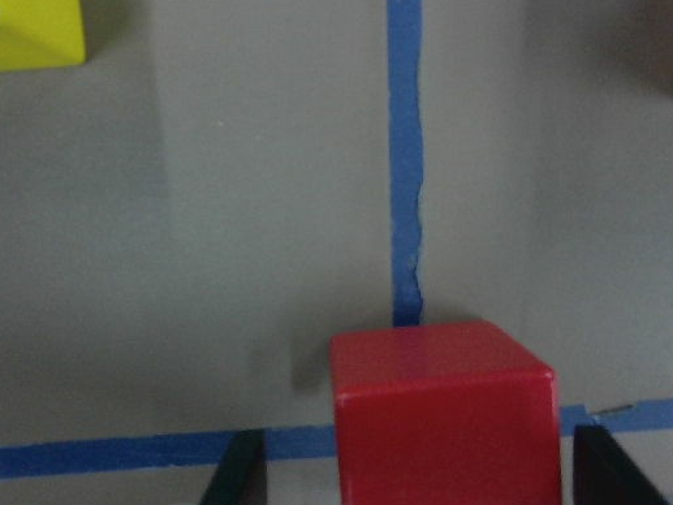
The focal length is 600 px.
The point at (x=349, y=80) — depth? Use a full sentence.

From where the picture was taken, the point at (x=349, y=80) is about 167 mm away.

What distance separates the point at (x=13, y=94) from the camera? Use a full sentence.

The camera's distance to the point at (x=13, y=94) comes out to 164 mm.

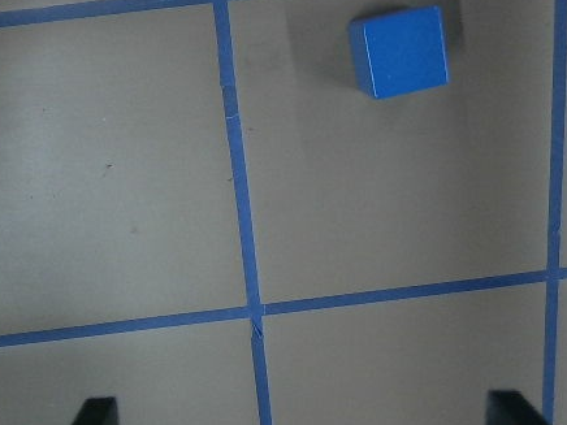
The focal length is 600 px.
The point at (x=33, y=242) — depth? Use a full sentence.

From where the picture was taken, the point at (x=33, y=242) is about 443 mm away.

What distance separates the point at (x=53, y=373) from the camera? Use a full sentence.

The camera's distance to the point at (x=53, y=373) comes out to 478 mm.

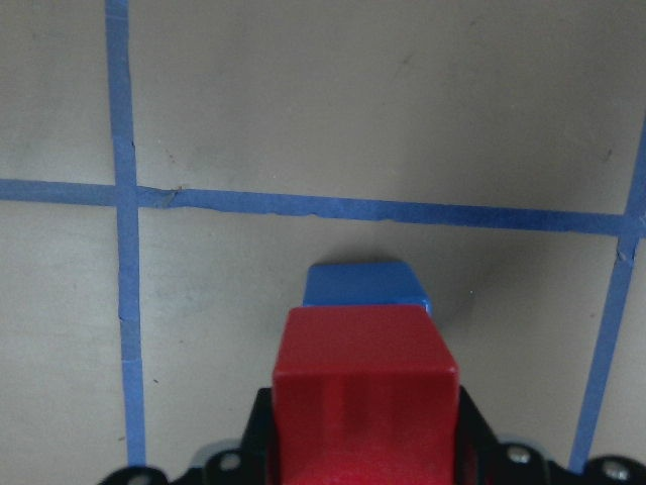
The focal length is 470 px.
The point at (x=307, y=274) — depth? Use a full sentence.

From where the picture was taken, the point at (x=307, y=274) is about 225 mm away.

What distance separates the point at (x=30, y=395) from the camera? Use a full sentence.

The camera's distance to the point at (x=30, y=395) comes out to 243 mm.

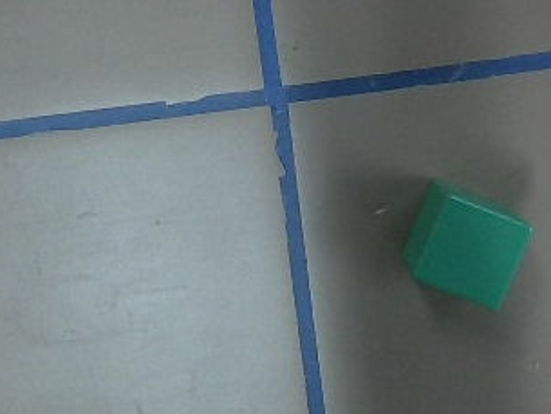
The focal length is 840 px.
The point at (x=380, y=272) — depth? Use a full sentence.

From where the picture was taken, the point at (x=380, y=272) is about 489 mm away.

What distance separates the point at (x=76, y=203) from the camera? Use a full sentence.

The camera's distance to the point at (x=76, y=203) comes out to 484 mm.

